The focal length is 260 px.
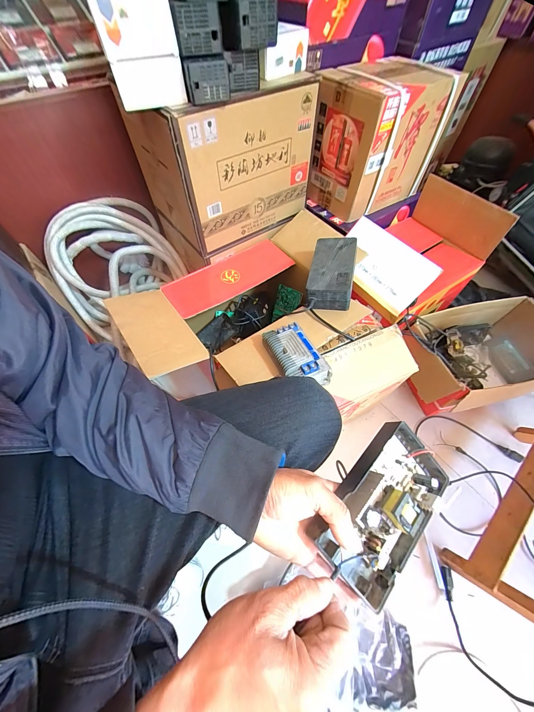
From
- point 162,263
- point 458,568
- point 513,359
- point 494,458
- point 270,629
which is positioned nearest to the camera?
point 270,629

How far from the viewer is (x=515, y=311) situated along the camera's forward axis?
827 millimetres

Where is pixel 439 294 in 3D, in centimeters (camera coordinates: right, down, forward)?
(48.3, -17.2, 74.2)

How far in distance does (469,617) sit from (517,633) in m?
0.114

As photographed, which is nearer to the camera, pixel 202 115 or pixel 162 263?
pixel 202 115

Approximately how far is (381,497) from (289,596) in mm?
142

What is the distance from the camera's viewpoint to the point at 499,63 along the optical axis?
1.001 m

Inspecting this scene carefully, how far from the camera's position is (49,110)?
66.0 centimetres

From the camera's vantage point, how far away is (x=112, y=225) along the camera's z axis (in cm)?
86.6

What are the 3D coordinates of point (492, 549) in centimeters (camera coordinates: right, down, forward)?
(48.2, 41.3, 56.3)

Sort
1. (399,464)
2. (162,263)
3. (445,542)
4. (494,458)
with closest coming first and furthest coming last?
1. (399,464)
2. (445,542)
3. (494,458)
4. (162,263)

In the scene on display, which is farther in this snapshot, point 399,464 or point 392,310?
point 392,310

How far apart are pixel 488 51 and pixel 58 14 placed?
1.342 meters

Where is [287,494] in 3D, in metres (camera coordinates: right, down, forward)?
(0.020, 0.131, 0.251)

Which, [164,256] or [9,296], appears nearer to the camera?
[9,296]

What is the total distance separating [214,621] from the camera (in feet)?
0.662

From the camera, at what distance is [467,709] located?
500 mm

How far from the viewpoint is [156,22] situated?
412mm

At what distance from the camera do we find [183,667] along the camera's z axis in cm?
18.4

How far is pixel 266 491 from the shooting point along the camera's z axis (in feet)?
0.829

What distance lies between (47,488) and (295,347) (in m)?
0.427

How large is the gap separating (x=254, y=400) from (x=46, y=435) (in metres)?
0.219

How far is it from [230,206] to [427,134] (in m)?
0.560
